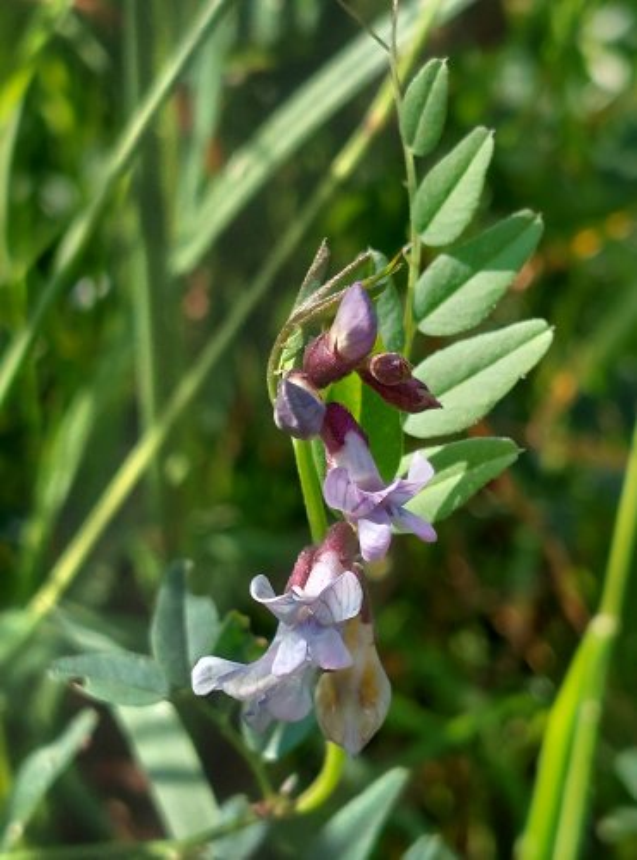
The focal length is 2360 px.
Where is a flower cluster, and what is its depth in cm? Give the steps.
Pixel: (334, 566)
Opposite edges: (300, 718), (362, 288)
Apparent span = √((362 − 300)² + (718 − 288)²) = 434 px
Real span ≈ 3.6 cm
Depth = focal length × real span / apparent span = 2360 × 3.6 / 434 = 19.6 cm
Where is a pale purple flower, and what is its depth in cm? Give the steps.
Pixel: (291, 640)
Opposite edges: (245, 716), (341, 532)
Apparent span = √((341 − 245)² + (716 − 532)²) = 208 px
Real span ≈ 1.7 cm
Depth = focal length × real span / apparent span = 2360 × 1.7 / 208 = 19.3 cm
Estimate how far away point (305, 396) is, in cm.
19.0
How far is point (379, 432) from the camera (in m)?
0.22
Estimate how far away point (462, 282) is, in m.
0.23
